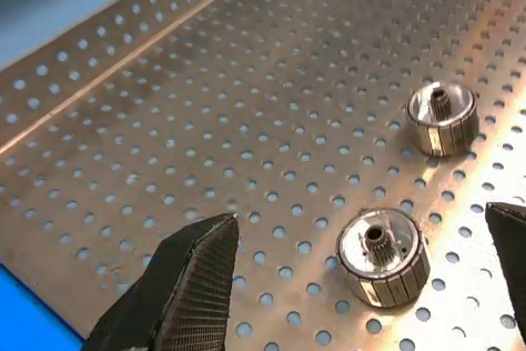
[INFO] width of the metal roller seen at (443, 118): 3.5 cm.
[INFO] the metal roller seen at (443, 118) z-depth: 22.8 cm.
